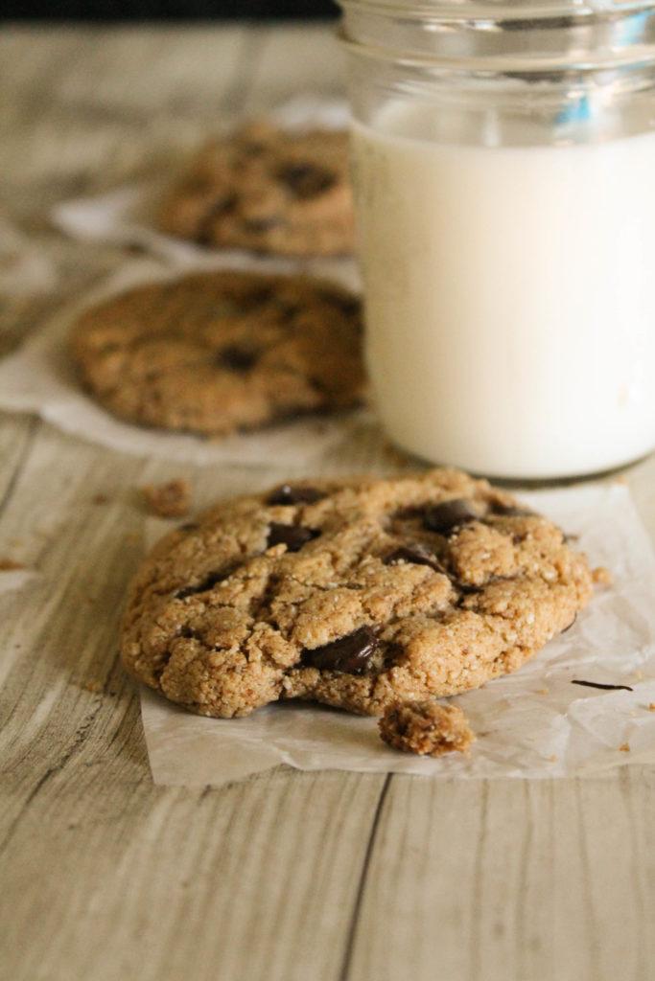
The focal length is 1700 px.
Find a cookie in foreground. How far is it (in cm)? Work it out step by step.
Position in the image: (349, 596)
Endpoints: (125, 623), (588, 568)
Apparent size = √((588 − 125)² + (623 − 568)²) = 466 px
True size ≈ 7.8 cm
Depth = focal length × true size / apparent size = 1700 × 7.8 / 466 = 28.5 cm
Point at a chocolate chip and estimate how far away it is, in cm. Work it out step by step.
Position in the image: (343, 652)
Endpoints: (302, 663), (376, 644)
Apparent size = √((376 − 302)² + (663 − 644)²) = 76 px
True size ≈ 1.2 cm
Depth = focal length × true size / apparent size = 1700 × 1.2 / 76 = 26.8 cm
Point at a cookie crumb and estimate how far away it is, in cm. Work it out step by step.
Position in the image: (426, 728)
Endpoints: (378, 723), (475, 735)
Apparent size = √((475 − 378)² + (735 − 723)²) = 98 px
True size ≈ 1.5 cm
Depth = focal length × true size / apparent size = 1700 × 1.5 / 98 = 26.0 cm
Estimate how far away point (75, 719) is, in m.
0.284
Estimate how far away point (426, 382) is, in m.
0.338
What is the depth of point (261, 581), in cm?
28.7
